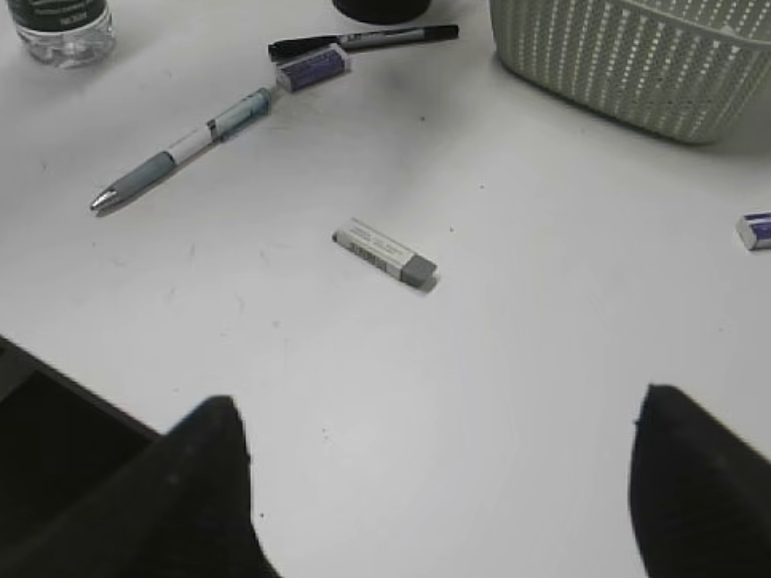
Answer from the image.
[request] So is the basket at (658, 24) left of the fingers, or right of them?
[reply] I'd say right.
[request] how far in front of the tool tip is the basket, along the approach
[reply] Approximately 36.5 centimeters.
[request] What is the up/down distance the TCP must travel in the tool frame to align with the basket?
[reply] Around 2.5 centimeters up, I think.
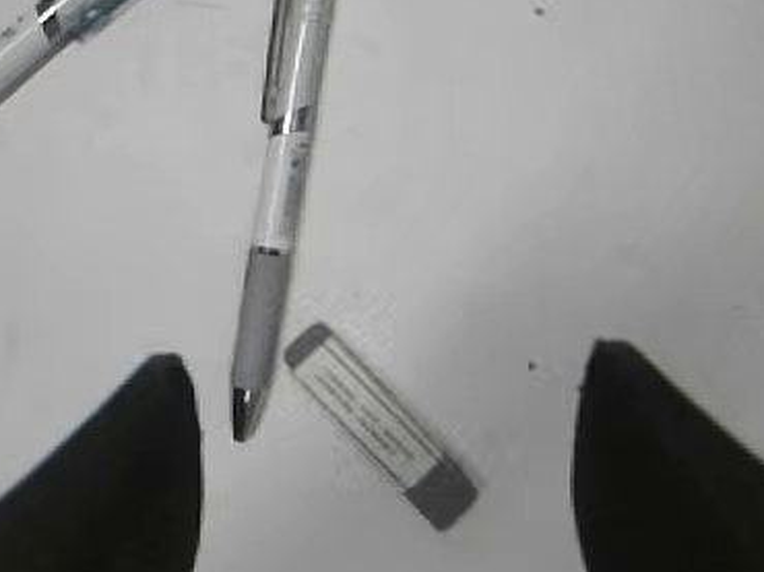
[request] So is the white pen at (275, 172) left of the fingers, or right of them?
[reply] I'd say left.
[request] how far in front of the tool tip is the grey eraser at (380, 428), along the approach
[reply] Approximately 12.1 centimeters.
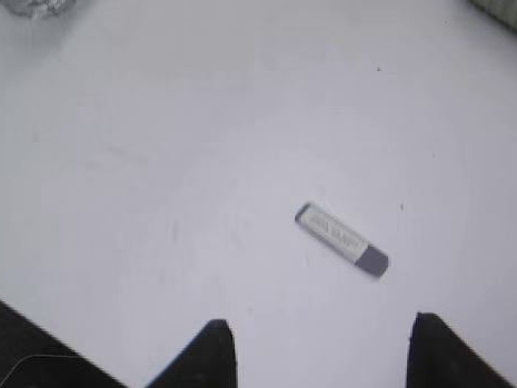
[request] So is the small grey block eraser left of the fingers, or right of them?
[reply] I'd say right.
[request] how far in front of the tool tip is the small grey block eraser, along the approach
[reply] Approximately 20.4 centimeters.
